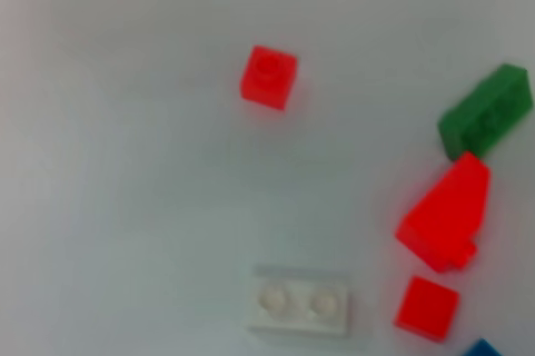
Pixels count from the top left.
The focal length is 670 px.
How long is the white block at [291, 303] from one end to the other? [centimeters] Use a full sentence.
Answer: The actual length of the white block at [291, 303] is close to 3.2 cm.
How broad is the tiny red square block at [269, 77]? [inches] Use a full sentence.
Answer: A gripper closing on the tiny red square block at [269, 77] needs an opening of about 0.6 in.
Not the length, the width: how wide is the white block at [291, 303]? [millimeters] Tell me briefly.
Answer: The white block at [291, 303] has a width of 19 mm.
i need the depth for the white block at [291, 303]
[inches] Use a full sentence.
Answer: Relative to the camera, the white block at [291, 303] sits at a depth of 8.3 in.
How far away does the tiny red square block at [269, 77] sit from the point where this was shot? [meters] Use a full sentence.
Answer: The tiny red square block at [269, 77] appears at a camera distance of 0.227 m.
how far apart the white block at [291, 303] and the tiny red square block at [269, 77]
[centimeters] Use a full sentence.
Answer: Measured point to point, the white block at [291, 303] and the tiny red square block at [269, 77] are 7.7 cm apart.
